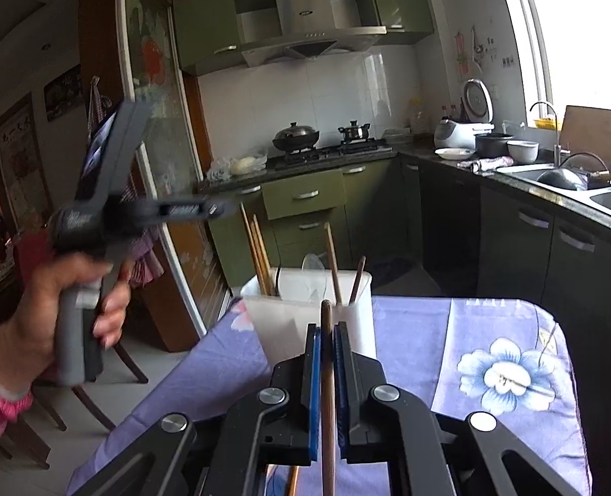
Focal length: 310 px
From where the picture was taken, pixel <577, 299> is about 574 mm away.
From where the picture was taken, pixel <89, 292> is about 188 mm away.
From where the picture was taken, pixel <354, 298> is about 300 mm away.
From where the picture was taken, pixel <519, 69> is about 1124 mm away.
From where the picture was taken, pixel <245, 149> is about 2264 mm away.
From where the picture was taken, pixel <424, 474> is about 46 mm away.
